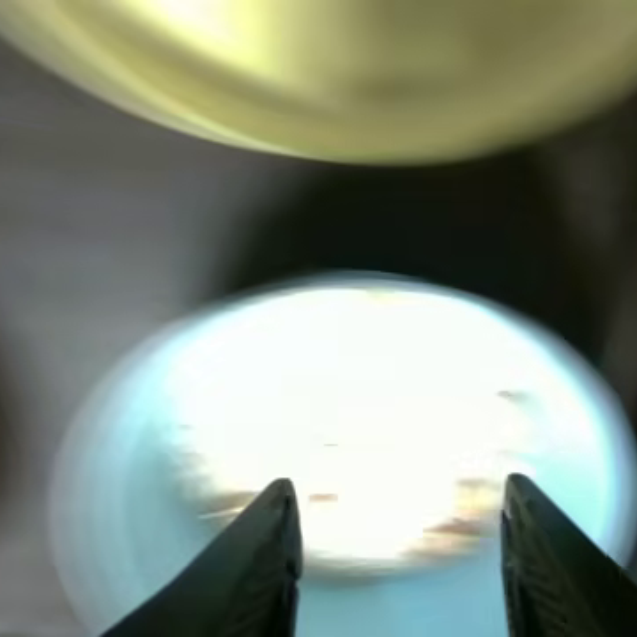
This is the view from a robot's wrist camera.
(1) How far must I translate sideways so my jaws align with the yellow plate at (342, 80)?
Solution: left 1.1 cm
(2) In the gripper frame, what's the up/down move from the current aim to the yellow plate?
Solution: up 6.6 cm
